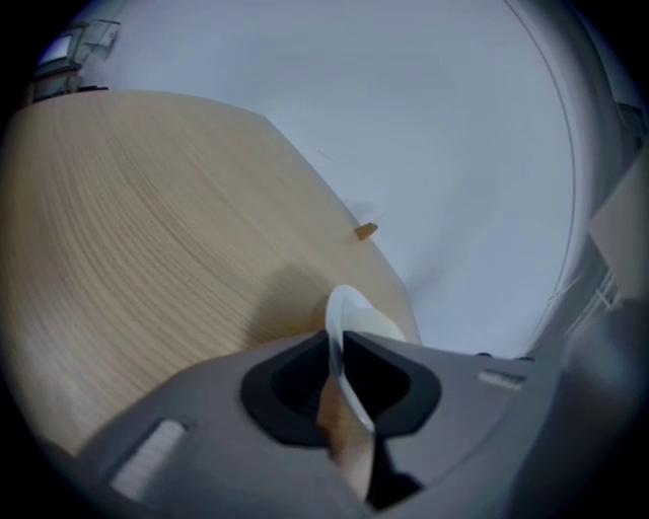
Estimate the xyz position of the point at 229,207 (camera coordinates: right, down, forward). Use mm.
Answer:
(-112, -59, 153)

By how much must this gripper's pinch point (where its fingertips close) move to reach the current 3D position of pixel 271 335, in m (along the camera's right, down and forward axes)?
(-0.058, 0.015, 0.013)

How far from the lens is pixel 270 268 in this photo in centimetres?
16.1

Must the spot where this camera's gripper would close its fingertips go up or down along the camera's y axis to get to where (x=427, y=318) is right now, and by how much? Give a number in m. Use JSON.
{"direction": "down", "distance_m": 0.345}

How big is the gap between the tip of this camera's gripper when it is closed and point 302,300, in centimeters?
7.4

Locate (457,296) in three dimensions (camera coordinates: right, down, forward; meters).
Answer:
(0.769, 0.226, 0.728)

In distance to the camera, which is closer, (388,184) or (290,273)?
(290,273)

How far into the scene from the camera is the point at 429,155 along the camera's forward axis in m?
0.41

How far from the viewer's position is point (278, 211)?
22.3 centimetres

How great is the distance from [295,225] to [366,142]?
424 millimetres

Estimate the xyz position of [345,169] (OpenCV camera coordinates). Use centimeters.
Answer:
(6.3, -31.1, 49.0)

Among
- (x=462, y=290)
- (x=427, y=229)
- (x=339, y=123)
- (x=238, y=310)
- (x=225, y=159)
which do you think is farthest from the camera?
(x=462, y=290)

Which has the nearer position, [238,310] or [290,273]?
[238,310]

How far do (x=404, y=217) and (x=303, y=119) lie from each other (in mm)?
510

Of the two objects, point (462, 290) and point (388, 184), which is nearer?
point (388, 184)

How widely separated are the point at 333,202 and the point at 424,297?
72.3 centimetres

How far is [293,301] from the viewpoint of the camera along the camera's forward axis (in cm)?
16.3

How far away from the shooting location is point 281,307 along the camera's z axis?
147 millimetres

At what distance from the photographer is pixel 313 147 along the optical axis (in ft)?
1.51

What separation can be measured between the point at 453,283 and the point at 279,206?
2.987 ft

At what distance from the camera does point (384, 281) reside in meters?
0.48

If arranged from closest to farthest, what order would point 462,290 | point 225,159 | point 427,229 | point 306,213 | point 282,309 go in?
point 282,309
point 225,159
point 306,213
point 427,229
point 462,290

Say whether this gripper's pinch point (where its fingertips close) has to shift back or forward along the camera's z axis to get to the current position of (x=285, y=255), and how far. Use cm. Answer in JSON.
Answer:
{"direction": "forward", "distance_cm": 7.9}

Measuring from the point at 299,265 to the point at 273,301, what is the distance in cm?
6.9

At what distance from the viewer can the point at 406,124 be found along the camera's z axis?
14.65 inches

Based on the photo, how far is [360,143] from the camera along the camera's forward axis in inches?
17.09

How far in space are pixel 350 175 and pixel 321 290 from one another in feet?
1.49
